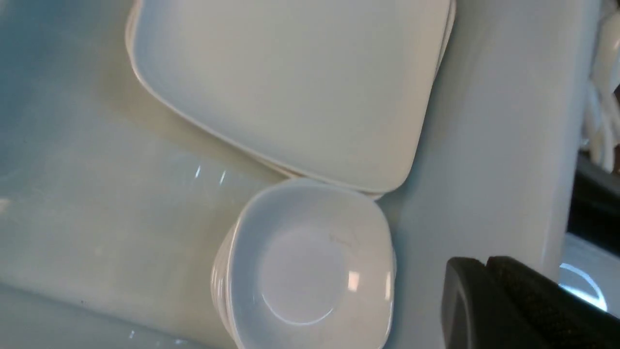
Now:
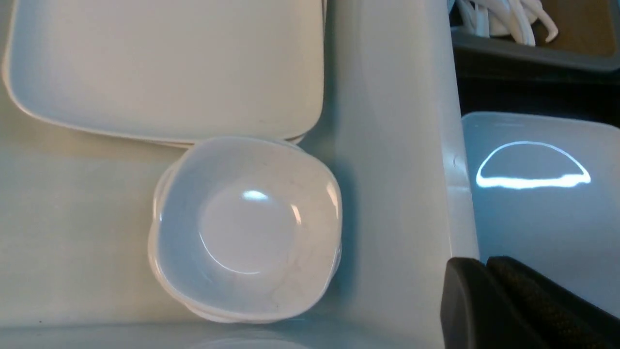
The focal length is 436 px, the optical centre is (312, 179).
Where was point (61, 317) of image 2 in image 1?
[101, 300]
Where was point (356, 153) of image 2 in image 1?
[423, 228]
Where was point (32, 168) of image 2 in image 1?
[120, 142]
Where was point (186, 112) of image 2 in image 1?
[281, 137]
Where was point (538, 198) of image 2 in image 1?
hidden
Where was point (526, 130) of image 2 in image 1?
[570, 251]
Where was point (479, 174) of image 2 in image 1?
hidden
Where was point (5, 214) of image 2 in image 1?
[80, 179]
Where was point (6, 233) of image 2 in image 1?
[75, 199]
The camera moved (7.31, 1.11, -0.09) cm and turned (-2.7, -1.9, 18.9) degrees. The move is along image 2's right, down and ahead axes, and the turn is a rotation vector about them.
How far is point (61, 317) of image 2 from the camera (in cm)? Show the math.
In image 1: (101, 300)
Lens distortion: small
With the camera's turn undone = (101, 300) rotated by (2.7, 1.9, -18.9) degrees = (167, 334)
Disparity in x = 167 − 61 = 106 px
Pixels from centre = 167 − 312 = -145 px
Depth = (focal length × move right − pixels from centre × move ahead) / disparity = (436 × 7.31 − (-145) × (-0.09)) / 106 = (3187.16 − 13.05) / 106 = 3174.11 / 106 = 29.9 cm
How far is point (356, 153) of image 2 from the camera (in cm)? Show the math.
In image 1: (423, 228)
Lens distortion: small
With the camera's turn undone = (423, 228) rotated by (2.7, 1.9, -18.9) degrees = (445, 167)
Disparity in x = 445 − 356 = 89 px
Pixels from centre = 445 − 312 = 133 px
Depth = (focal length × move right − pixels from centre × move ahead) / disparity = (436 × 7.31 − 133 × (-0.09)) / 89 = (3187.16 − (-11.97)) / 89 = 3199.13 / 89 = 35.9 cm
